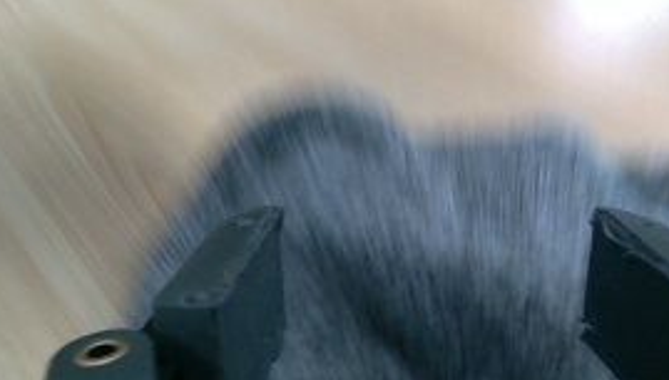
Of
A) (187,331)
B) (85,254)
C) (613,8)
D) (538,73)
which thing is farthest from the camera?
(613,8)

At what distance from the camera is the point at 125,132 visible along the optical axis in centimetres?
21.5

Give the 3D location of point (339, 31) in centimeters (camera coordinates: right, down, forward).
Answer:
(0.3, -7.3, 25.4)

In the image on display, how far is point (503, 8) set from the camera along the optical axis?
25.9 centimetres

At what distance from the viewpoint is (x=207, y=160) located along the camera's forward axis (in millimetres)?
198

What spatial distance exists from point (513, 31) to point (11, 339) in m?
0.225

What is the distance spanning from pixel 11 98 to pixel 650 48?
0.272 meters

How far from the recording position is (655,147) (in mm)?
187

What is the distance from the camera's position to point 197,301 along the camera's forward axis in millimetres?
71

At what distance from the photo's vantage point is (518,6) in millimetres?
259

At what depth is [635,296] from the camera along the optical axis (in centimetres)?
7.8

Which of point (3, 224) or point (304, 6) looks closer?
point (3, 224)

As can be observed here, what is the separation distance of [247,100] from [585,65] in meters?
0.143

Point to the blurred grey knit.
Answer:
(438,324)

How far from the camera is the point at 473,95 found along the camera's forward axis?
0.704 feet

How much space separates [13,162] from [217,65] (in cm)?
8.5

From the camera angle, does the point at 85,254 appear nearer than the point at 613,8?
Yes

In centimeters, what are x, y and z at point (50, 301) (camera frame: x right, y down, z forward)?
(-8.2, 3.3, 16.6)
